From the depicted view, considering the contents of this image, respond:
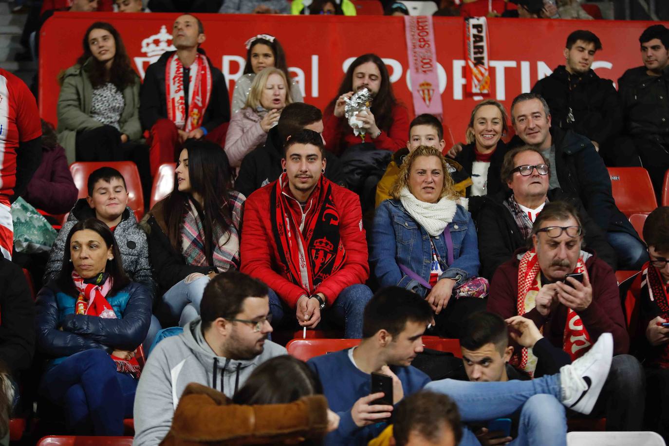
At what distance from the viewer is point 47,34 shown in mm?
14875

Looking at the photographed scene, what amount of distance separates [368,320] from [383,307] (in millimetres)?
89

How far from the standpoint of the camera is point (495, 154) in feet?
37.3

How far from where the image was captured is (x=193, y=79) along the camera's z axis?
13.5 metres

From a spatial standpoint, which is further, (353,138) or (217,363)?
(353,138)

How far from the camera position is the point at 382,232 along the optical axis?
977cm

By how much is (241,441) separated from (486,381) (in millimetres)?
2302

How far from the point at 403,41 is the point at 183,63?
2508 millimetres

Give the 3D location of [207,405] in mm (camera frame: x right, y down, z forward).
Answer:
(-353, 506, 4836)

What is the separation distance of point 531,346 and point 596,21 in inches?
345

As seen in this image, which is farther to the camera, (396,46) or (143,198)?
(396,46)

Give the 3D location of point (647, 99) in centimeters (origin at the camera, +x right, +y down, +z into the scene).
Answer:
(243, -96, 1355)

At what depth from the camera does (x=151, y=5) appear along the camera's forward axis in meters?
16.2

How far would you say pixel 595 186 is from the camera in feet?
36.3

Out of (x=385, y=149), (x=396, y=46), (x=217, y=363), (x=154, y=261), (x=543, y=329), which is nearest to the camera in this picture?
(x=217, y=363)

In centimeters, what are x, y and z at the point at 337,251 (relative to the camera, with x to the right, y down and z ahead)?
(2, 16, 948)

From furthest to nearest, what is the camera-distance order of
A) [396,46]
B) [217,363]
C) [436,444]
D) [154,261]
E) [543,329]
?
[396,46] > [154,261] > [543,329] > [217,363] > [436,444]

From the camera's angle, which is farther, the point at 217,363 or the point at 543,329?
the point at 543,329

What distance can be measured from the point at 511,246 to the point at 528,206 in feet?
0.82

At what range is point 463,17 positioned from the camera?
1568 cm

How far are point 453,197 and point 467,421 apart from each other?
3611mm

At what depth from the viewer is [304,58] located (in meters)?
15.2

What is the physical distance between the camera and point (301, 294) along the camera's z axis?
8.95 meters
